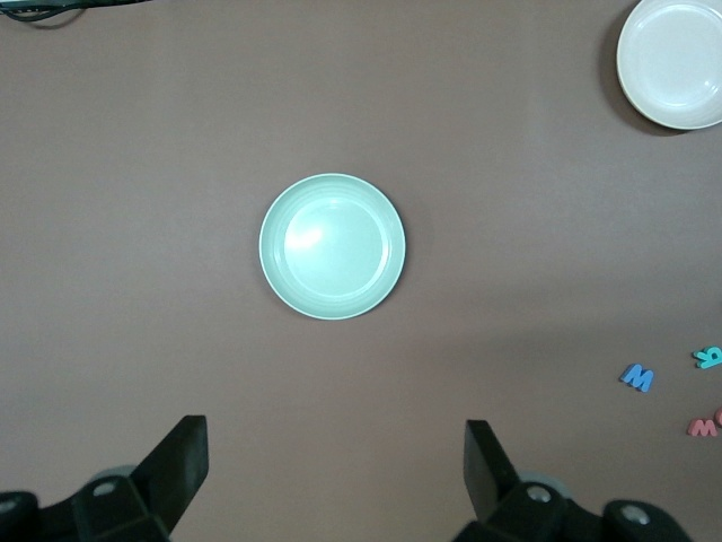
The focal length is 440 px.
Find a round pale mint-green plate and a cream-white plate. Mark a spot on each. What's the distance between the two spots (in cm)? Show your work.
Round pale mint-green plate: at (332, 243), depth ≈ 62.1 cm
Cream-white plate: at (670, 38), depth ≈ 60.7 cm
Offset across the image ≈ 55.3 cm
Depth offset = 62.1 - 60.7 = 1.4 cm
Total distance = sqrt(offset across the image^2 + depth offset^2) = sqrt(55.3^2 + 1.4^2) = 55.3 cm
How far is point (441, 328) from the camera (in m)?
0.630
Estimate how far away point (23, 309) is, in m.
0.629
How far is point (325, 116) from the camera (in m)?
0.617
